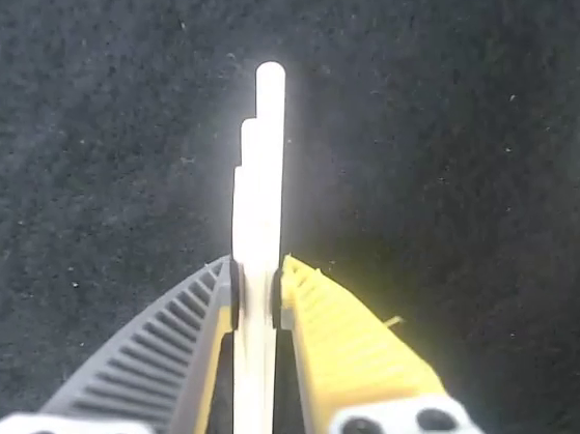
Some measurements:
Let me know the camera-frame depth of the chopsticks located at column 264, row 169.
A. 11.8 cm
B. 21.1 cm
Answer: A. 11.8 cm
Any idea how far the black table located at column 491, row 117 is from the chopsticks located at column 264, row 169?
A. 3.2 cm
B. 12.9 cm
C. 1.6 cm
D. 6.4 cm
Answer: D. 6.4 cm
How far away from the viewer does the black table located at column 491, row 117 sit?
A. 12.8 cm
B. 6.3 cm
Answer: A. 12.8 cm
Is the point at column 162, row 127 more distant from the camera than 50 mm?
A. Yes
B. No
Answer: A. Yes
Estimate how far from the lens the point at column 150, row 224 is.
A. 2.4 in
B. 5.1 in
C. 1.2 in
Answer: B. 5.1 in
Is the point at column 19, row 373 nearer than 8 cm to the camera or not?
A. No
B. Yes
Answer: A. No
